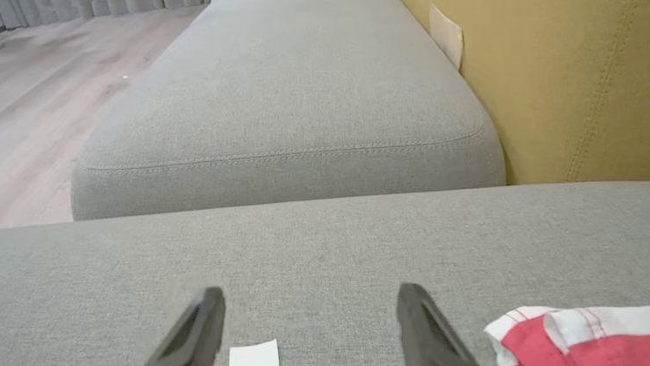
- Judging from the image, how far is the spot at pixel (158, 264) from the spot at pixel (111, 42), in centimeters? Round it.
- approximately 283 centimeters
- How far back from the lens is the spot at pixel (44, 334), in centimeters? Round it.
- approximately 23 centimeters
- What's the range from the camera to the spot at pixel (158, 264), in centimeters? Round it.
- approximately 28 centimeters
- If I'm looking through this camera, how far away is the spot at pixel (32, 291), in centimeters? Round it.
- approximately 27 centimeters
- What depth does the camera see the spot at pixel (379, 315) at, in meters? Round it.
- approximately 0.23 meters
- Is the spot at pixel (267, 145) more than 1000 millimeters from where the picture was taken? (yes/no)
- no
